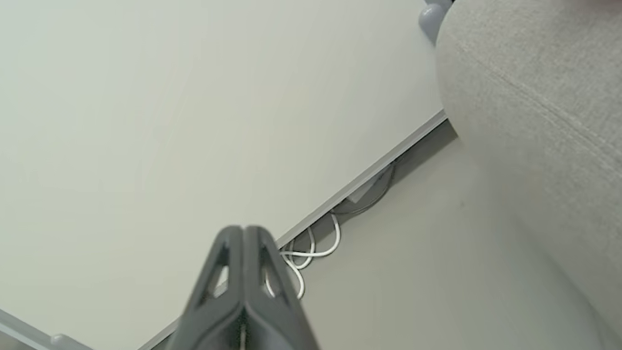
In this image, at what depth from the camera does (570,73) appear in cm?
28.1

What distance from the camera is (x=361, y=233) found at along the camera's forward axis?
0.853 meters

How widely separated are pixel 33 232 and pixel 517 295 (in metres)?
0.793

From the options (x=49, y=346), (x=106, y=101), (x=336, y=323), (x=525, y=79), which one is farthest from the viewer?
(x=49, y=346)

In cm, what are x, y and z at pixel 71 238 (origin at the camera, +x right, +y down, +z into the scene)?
(-45.0, 11.7, 77.2)

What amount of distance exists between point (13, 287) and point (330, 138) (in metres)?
0.689

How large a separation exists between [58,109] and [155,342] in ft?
1.843

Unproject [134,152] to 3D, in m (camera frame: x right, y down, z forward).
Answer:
(-0.299, -0.040, 0.720)

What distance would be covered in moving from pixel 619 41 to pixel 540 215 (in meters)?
0.122

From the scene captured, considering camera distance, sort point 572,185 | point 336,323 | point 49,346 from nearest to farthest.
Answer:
point 572,185 < point 336,323 < point 49,346

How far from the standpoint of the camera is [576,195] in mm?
268

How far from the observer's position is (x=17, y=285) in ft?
2.610

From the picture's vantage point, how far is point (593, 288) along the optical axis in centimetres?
31.3

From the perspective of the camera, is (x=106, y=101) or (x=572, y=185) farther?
(x=106, y=101)

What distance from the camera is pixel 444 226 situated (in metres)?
0.738

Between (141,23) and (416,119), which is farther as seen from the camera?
(416,119)

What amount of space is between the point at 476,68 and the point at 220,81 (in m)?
0.424

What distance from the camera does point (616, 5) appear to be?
27.7cm

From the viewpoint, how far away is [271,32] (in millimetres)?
681

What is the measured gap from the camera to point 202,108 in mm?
712

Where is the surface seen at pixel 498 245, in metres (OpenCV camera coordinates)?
(0.261, 0.101, 0.655)

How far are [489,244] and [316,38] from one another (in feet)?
1.296

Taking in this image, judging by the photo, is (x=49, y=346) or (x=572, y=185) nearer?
(x=572, y=185)
